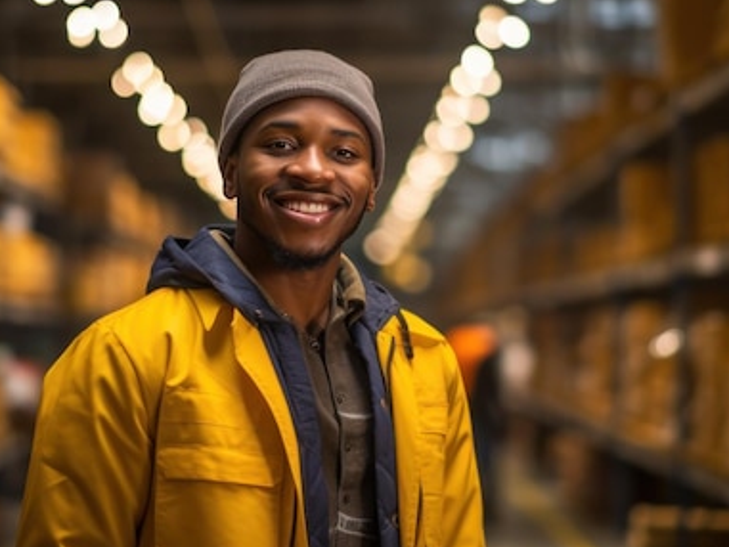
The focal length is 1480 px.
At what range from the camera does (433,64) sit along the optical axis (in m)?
18.9

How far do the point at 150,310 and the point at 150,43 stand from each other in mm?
17625

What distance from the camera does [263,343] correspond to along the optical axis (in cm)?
303

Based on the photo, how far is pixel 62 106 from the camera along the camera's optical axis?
23006 millimetres

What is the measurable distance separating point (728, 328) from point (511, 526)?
5.23 metres

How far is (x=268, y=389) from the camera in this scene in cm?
295

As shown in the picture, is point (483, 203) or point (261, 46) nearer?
point (261, 46)

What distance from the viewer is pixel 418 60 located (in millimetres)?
19066

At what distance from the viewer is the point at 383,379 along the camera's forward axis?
125 inches

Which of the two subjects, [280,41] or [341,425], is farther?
[280,41]

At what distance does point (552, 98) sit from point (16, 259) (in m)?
14.0

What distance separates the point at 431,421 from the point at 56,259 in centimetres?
1400

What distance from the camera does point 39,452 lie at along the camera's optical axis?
2.90 m

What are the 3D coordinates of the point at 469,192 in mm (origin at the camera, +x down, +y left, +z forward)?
(-2084, -2696, 38041)

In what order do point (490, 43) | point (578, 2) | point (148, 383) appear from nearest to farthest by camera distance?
point (148, 383) < point (490, 43) < point (578, 2)

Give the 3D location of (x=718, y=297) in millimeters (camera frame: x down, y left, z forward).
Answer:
(169, -2509, 10546)

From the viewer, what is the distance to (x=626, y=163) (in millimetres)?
12309

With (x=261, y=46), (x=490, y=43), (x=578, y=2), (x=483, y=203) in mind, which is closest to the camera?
(x=490, y=43)

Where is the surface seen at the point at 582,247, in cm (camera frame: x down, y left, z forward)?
(-26, -217, 1479)

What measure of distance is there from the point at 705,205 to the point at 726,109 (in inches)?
34.7

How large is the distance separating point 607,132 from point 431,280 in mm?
51447

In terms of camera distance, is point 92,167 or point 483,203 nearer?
point 92,167

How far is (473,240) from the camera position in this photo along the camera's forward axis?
117 ft
